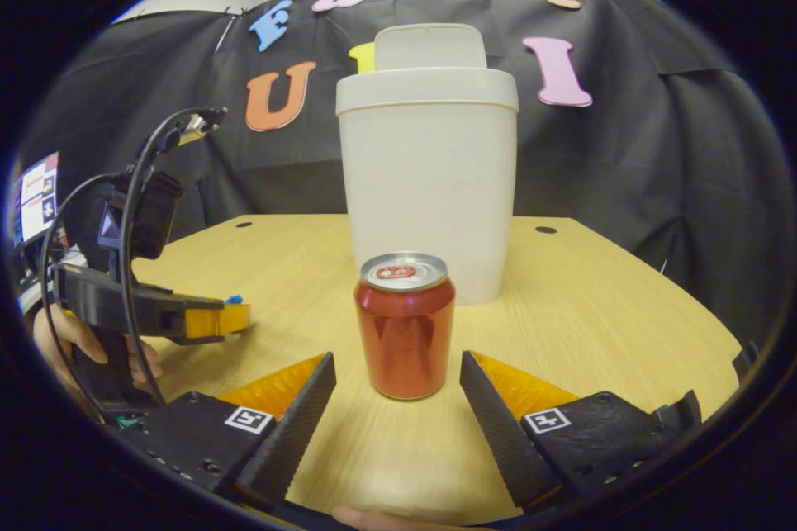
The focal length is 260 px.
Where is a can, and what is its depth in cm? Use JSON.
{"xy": [405, 324], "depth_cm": 14.8}
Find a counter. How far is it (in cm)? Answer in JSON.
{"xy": [596, 307], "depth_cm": 26.4}
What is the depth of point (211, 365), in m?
0.19
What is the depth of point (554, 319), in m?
0.26
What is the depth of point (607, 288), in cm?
30.1
